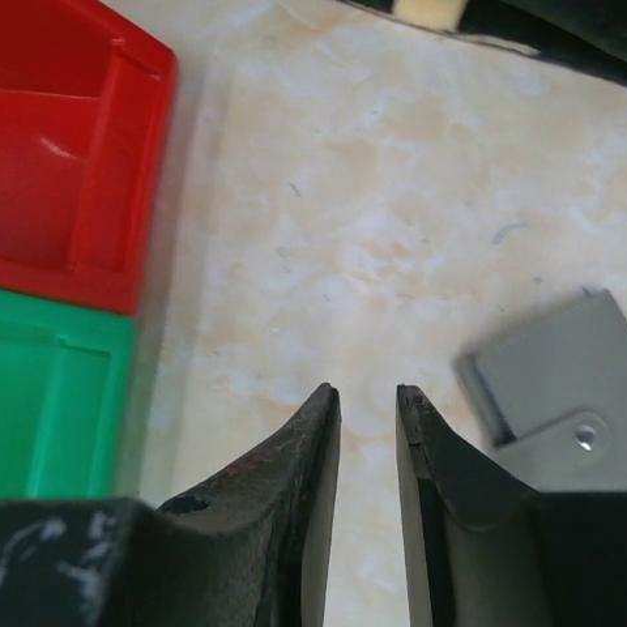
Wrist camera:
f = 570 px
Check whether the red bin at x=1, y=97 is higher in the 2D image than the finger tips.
Yes

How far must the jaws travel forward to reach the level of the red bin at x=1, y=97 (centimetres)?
17.3

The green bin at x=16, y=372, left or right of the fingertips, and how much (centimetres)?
left 15.8

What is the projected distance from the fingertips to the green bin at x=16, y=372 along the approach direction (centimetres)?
6.0

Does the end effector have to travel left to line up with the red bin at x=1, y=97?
Yes

